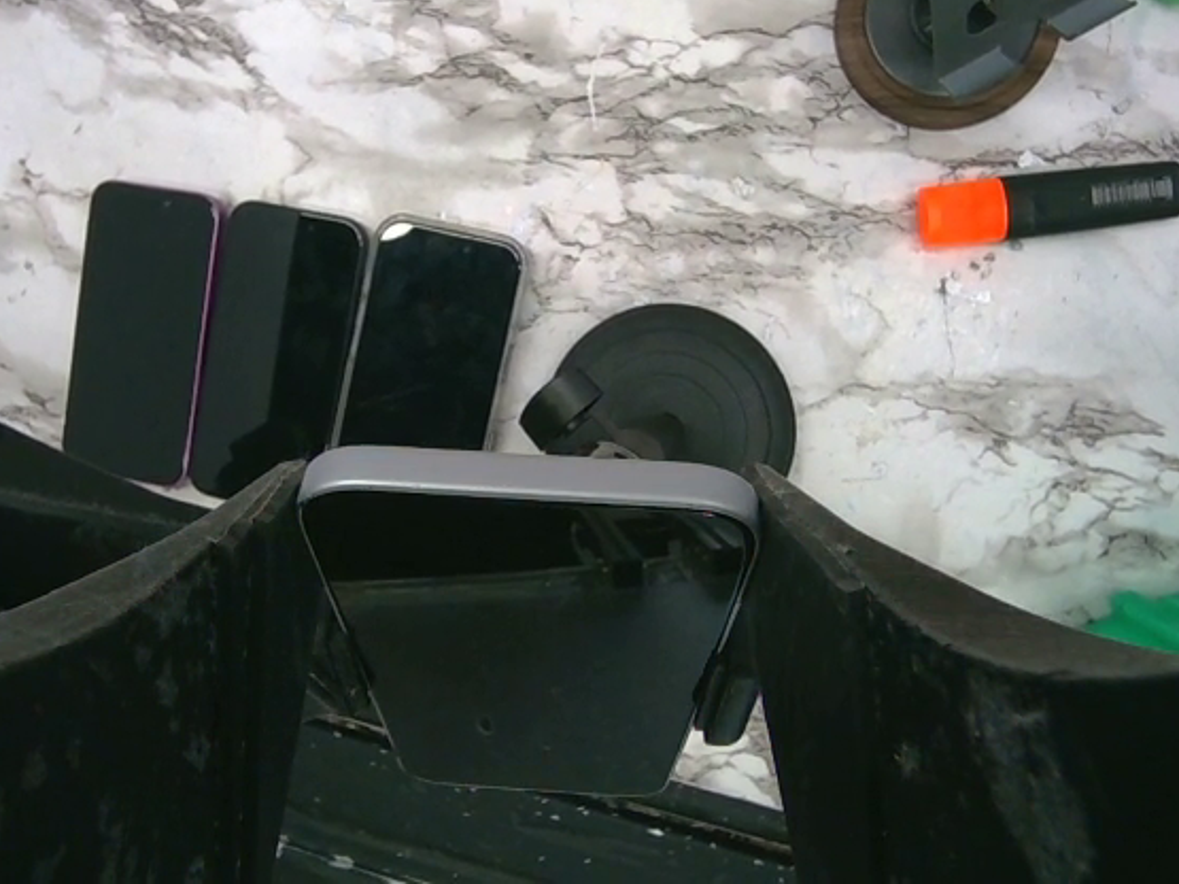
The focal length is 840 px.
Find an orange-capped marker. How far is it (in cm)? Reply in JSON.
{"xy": [976, 213], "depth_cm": 34.8}
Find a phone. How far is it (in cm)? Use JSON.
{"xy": [292, 266], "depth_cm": 39.5}
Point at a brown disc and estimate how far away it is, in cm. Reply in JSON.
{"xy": [920, 109], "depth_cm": 35.9}
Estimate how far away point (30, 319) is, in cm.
42.9
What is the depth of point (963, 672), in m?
0.07
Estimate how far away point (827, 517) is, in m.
0.12
